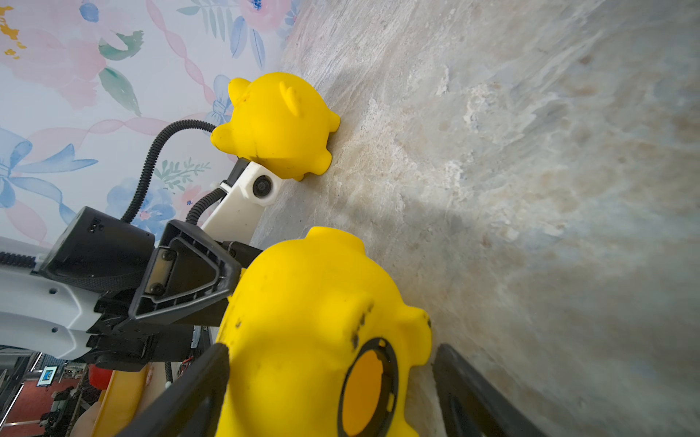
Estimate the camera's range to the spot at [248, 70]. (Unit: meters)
0.628
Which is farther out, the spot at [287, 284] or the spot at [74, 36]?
spot at [74, 36]
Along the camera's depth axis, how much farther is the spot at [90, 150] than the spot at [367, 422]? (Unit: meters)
0.409
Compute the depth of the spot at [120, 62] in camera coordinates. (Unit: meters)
0.495
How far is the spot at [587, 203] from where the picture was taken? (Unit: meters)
0.109
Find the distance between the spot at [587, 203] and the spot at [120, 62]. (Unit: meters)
0.729
